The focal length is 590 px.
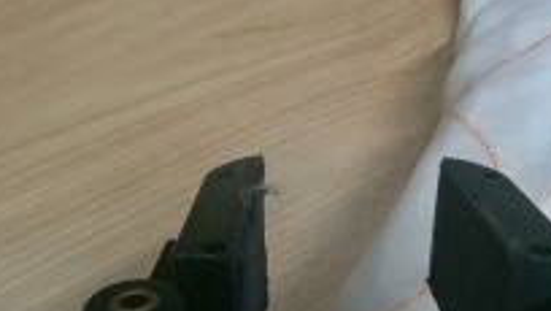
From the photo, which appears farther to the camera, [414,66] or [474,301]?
[414,66]

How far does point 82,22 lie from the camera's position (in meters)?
0.200

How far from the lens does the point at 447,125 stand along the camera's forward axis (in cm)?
17.2

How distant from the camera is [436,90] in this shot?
0.195 m

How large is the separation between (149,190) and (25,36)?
0.073m

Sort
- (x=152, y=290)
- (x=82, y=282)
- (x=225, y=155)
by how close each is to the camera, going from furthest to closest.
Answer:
(x=225, y=155)
(x=82, y=282)
(x=152, y=290)

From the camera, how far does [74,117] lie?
0.177 meters

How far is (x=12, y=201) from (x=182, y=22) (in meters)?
0.082

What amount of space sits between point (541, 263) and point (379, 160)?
4.18 inches

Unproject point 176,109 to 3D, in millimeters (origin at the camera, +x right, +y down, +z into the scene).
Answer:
(-30, -14, 182)

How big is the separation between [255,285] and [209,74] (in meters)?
0.113

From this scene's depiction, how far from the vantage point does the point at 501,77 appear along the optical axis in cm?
17.7

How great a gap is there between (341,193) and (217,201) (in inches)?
3.28

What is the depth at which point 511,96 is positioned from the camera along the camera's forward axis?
0.173 metres

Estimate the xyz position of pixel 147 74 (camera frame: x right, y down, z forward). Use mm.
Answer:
(-40, -25, 189)

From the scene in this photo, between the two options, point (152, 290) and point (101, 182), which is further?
point (101, 182)

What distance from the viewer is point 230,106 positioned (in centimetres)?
18.4

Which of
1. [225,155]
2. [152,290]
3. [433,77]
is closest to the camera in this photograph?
[152,290]

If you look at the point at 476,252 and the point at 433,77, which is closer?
the point at 476,252

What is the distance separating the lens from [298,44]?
0.202m

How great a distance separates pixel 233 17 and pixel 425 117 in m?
0.074

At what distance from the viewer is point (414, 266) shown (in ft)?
0.457

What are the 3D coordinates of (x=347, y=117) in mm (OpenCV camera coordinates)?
(23, -12, 185)
